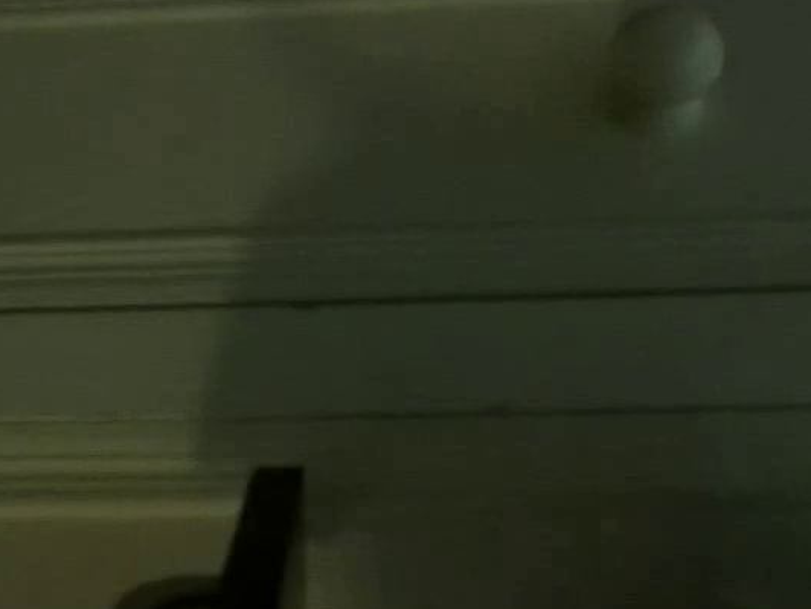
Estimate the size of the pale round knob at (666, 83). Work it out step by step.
Actual size ≈ 2.2 cm
Opposite edges: (666, 5), (666, 133)
Apparent size = 133 - 5 = 128 px
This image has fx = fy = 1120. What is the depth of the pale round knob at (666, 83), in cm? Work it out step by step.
Depth = focal length × actual size / apparent size = 1120 × 2.2 / 128 = 19.2 cm
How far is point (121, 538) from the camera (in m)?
0.175
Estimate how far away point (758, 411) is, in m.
0.173
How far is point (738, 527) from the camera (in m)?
0.166
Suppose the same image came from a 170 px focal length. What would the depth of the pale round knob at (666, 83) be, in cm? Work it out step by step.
Depth = focal length × actual size / apparent size = 170 × 2.2 / 128 = 2.9 cm
